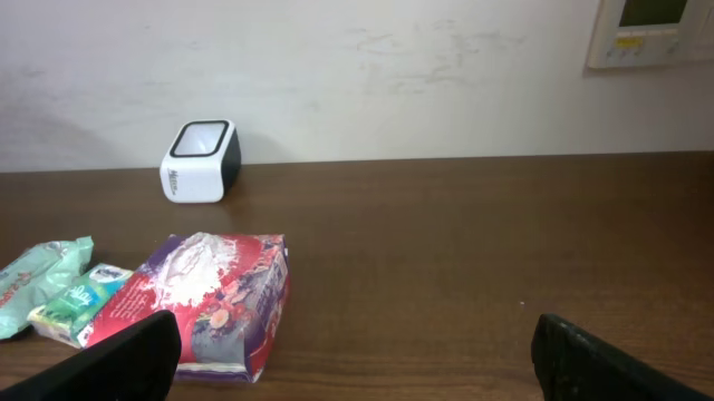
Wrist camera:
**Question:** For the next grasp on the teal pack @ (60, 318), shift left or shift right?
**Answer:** left

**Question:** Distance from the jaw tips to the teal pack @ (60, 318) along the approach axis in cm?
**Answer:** 15.9

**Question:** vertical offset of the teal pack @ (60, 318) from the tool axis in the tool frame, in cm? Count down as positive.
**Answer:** 14.5

